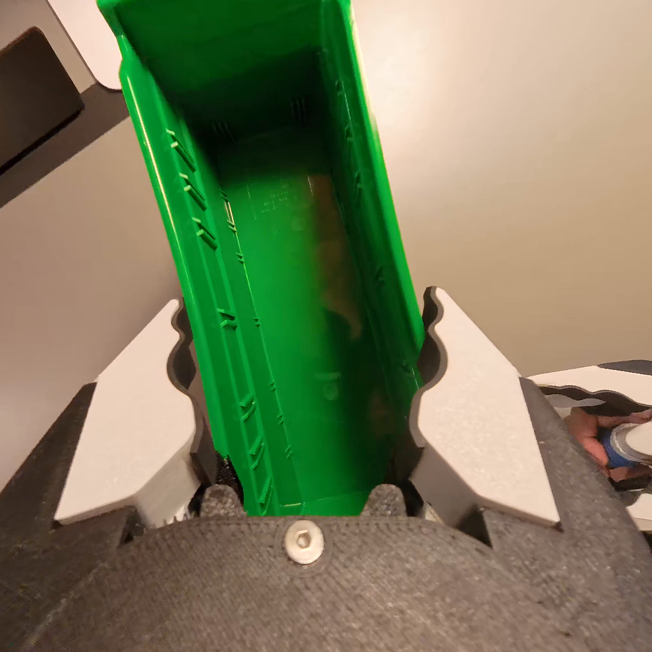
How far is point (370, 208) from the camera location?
14.9cm

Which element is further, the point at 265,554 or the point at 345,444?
the point at 345,444

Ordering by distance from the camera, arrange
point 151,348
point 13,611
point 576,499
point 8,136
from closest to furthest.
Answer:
point 13,611 → point 576,499 → point 151,348 → point 8,136

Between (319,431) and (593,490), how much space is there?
17.2cm

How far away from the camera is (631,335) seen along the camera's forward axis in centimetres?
34.8

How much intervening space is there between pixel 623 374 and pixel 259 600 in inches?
12.60

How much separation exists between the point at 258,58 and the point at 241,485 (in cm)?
21.4

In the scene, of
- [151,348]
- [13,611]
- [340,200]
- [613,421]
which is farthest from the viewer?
[613,421]

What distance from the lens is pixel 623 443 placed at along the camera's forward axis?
0.28 metres

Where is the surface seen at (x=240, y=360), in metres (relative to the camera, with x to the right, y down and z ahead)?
(-0.047, 0.019, 0.168)

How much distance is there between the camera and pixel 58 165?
32.7 centimetres

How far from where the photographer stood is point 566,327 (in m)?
0.35

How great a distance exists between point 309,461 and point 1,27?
53.1cm

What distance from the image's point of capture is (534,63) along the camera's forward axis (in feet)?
1.05

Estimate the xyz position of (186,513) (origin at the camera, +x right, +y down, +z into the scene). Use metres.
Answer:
(-0.032, 0.042, 0.071)

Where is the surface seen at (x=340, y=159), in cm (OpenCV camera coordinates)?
(0.6, -9.6, 18.8)

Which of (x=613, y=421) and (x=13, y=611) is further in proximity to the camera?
(x=613, y=421)

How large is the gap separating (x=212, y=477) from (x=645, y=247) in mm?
440

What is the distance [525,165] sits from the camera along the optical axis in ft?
1.09

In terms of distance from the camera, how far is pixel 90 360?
0.35 meters

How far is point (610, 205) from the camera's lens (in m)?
0.34

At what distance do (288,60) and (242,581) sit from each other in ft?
0.73
